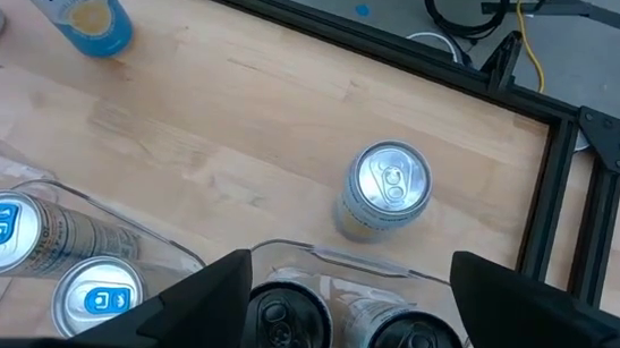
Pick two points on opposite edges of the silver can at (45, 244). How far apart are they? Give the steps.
Actual size ~ 4.9 cm
Opposite edges: (44, 276), (48, 201)
Size in the image = sqrt((48 - 44)**2 + (276 - 201)**2) = 75 px
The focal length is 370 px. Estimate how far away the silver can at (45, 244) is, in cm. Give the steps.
Depth = focal length * actual size / size in the image = 370 * 4.9 / 75 = 24.2 cm
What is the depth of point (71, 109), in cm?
39.0
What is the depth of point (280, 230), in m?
0.370
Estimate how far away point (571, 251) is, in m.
0.373
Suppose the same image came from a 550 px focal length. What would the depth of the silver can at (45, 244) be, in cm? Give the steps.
Depth = focal length * actual size / size in the image = 550 * 4.9 / 75 = 35.9 cm
